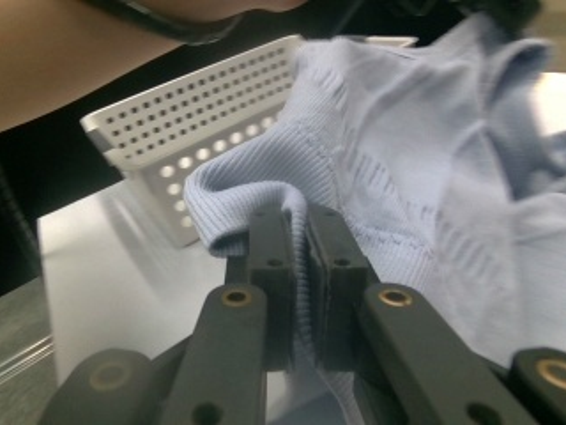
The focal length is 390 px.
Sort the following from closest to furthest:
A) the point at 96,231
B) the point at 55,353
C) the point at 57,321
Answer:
the point at 55,353 < the point at 57,321 < the point at 96,231

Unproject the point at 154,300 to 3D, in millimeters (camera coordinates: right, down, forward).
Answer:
(-93, 63, 270)

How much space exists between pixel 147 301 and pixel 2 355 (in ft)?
4.69

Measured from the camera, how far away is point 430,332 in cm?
6.3

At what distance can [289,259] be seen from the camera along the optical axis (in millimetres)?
82

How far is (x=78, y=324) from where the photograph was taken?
266 mm

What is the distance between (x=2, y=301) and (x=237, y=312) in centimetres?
191.2

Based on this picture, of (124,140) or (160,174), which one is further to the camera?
(124,140)

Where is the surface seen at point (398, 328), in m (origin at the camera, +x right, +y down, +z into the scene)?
(0.019, 0.019, 0.063)

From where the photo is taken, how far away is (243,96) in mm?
500

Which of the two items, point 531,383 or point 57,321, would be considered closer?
point 531,383

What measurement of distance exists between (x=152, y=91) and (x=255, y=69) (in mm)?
137

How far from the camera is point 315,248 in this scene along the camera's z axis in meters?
0.09

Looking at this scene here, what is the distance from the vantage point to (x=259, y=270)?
0.254ft

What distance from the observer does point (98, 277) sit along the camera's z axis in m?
0.31

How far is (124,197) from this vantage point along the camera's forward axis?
16.27 inches

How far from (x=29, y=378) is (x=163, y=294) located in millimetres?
1261
